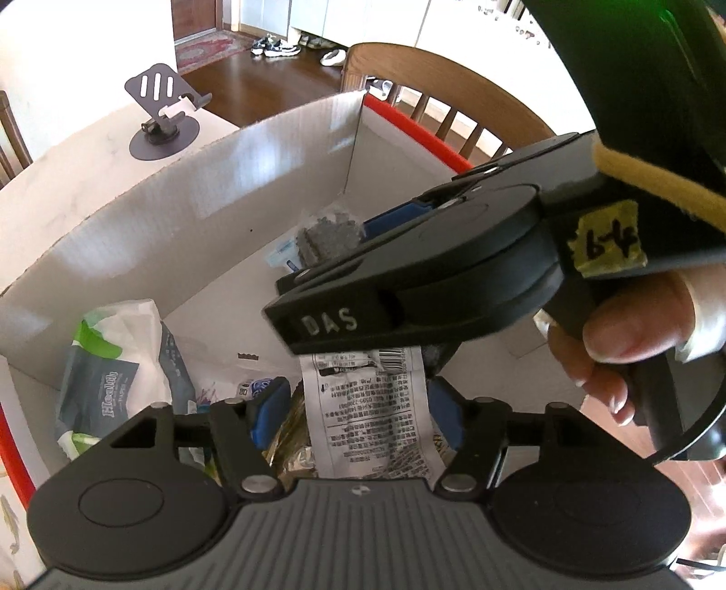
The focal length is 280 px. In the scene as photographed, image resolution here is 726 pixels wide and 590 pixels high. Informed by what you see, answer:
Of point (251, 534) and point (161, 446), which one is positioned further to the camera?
point (161, 446)

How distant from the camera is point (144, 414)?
0.236 ft

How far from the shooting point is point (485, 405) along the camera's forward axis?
3.55 inches

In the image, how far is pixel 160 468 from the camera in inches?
1.97

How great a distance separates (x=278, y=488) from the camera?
2.12 inches

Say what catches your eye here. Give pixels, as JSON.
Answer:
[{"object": "white printed sachet", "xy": [372, 418]}]

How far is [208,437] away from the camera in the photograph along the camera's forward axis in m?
0.08

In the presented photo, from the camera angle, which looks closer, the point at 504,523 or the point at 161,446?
the point at 504,523

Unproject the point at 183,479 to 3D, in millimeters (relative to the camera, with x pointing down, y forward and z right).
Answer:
(42, 48, -42)

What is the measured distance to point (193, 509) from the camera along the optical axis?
0.04 m

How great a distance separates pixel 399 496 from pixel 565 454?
49mm

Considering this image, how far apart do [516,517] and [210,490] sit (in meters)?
0.07

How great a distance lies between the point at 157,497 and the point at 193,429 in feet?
0.13

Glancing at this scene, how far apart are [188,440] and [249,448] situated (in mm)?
32

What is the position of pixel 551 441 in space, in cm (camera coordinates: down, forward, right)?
(4.0, 6.2, 5.8)

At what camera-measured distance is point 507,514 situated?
0.04m

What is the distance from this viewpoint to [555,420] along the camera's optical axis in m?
0.07
